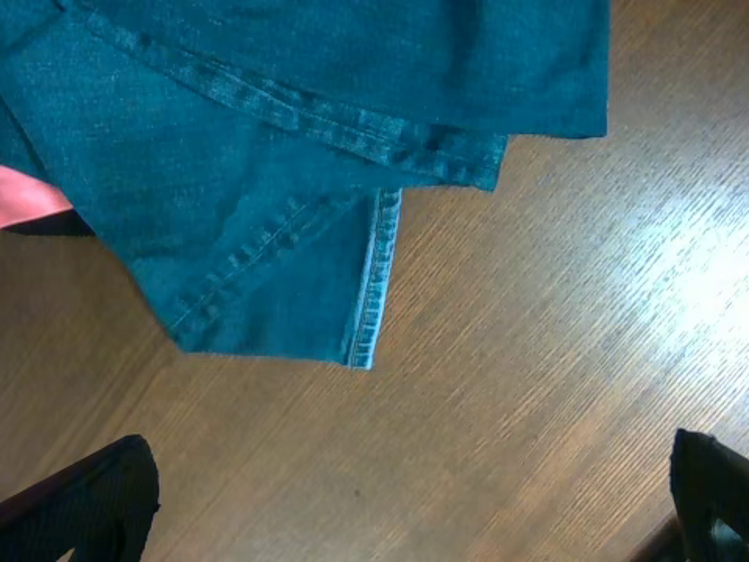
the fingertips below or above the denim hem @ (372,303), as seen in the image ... below
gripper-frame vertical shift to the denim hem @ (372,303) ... 2.4 inches down
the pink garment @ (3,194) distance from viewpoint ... 9.2 inches
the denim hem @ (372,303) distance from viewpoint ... 11.3 inches
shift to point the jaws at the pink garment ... 7.3 inches left; 0.4 inches up
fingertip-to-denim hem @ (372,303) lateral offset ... 0.6 inches left
